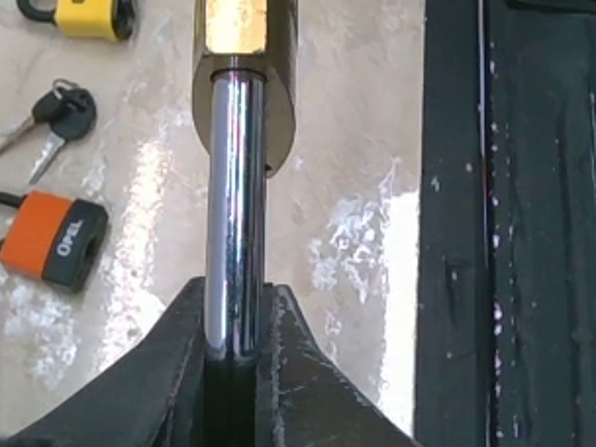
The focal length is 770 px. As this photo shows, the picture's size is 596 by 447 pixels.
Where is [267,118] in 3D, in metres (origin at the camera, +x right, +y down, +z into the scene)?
(-0.005, -0.017, 0.123)

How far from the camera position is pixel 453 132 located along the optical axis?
456mm

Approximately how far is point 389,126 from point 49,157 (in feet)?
0.64

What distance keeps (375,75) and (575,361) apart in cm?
19.7

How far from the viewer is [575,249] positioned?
16.76 inches

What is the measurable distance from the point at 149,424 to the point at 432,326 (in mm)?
342

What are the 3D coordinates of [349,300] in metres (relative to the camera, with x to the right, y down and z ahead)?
(0.027, 0.040, 0.409)

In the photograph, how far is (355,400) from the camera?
91mm

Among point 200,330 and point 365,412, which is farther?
point 200,330

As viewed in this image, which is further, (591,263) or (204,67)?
(591,263)

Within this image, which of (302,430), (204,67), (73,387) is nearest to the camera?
(302,430)

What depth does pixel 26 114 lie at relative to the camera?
0.43m

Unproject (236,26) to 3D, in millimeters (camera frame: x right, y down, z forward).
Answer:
(-9, -28, 105)

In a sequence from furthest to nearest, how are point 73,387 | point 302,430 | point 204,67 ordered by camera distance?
point 73,387, point 204,67, point 302,430

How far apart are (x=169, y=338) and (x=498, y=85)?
0.39 m

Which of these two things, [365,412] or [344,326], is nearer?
[365,412]

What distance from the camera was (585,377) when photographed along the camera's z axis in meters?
0.40

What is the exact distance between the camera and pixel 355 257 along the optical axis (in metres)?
0.42

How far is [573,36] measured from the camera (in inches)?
18.78

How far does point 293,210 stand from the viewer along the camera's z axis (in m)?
0.42

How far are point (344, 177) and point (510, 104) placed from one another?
0.11 meters

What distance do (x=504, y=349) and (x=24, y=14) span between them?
1.087 ft

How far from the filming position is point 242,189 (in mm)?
111
